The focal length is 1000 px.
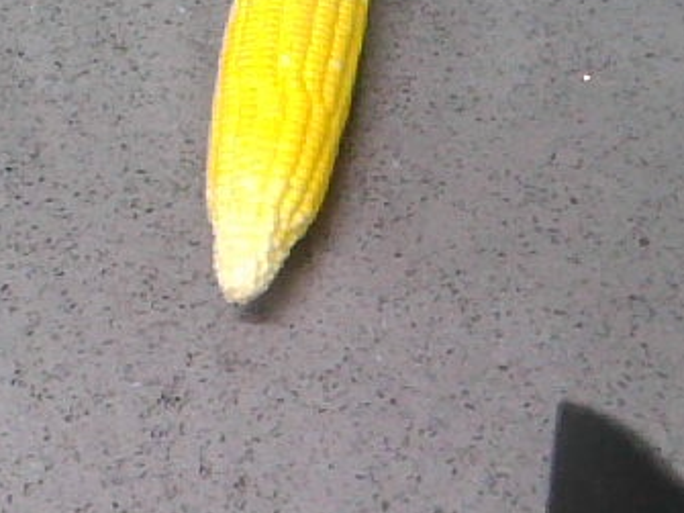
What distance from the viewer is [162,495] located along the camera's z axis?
28.9 cm

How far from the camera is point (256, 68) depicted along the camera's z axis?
13.29 inches

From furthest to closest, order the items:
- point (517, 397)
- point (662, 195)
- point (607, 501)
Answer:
point (662, 195)
point (517, 397)
point (607, 501)

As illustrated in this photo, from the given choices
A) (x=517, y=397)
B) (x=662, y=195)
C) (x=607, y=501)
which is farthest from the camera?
(x=662, y=195)

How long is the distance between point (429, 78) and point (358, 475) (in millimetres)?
171

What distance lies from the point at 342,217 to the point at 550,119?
0.093m

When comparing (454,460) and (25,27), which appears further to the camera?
(25,27)

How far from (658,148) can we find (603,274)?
0.213 ft

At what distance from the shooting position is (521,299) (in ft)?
1.112

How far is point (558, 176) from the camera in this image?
14.65 inches

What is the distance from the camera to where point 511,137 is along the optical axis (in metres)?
0.383

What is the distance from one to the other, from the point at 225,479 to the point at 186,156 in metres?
0.129

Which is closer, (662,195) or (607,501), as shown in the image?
(607,501)

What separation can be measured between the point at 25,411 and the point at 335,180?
137 mm

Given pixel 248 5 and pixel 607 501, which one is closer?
pixel 607 501

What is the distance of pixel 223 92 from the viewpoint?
340 mm

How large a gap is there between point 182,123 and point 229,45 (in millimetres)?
41

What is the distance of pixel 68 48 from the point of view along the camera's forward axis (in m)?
0.401

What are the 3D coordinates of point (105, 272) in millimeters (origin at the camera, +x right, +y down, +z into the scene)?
(-80, 6, 335)

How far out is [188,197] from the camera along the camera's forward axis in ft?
1.174

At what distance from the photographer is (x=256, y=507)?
0.289m

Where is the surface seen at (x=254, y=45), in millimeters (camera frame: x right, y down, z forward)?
(-30, -72, 343)

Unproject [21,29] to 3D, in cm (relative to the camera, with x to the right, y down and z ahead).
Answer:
(-13.3, -9.4, 40.7)
